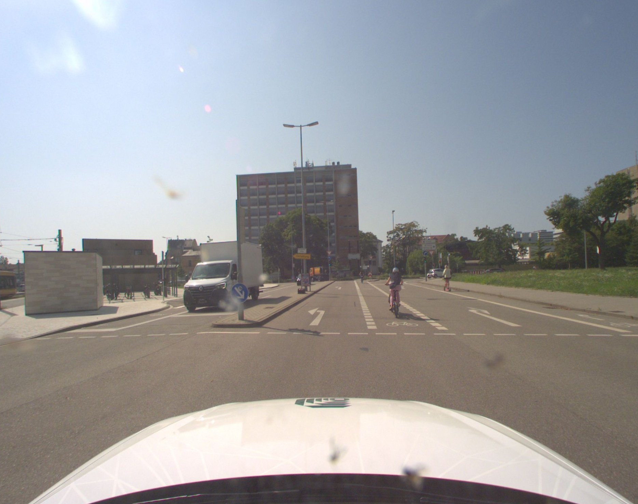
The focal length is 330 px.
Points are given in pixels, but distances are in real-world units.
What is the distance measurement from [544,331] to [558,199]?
134ft

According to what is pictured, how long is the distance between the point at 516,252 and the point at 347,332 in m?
83.6

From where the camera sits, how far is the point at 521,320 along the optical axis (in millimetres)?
9954

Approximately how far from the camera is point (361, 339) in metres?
7.27

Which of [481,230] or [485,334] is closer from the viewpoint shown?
[485,334]

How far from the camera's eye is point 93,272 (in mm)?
16074

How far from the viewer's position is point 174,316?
42.4 feet

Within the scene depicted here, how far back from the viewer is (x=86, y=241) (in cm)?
4742

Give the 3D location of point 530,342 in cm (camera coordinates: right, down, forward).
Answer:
(441, 188, 683)

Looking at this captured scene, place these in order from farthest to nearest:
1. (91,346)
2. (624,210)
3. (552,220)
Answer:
(552,220) > (624,210) > (91,346)

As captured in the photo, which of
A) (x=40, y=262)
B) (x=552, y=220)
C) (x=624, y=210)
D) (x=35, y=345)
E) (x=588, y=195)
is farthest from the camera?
(x=552, y=220)

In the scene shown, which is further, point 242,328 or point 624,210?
point 624,210

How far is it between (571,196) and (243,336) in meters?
46.6

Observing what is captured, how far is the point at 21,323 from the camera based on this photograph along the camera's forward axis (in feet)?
38.9

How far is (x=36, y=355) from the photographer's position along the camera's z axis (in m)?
6.83

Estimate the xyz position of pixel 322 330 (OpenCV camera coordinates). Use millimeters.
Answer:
(86, 2060, 8647)

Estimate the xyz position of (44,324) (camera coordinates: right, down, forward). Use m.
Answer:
(-9.59, 2.51, 11.41)

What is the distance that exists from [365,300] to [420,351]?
449 inches

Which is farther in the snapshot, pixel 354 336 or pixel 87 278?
pixel 87 278

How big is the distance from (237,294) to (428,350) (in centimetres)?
588

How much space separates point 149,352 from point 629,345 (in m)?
9.56

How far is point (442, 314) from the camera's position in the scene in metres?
11.4

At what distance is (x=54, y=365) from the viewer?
19.2 ft
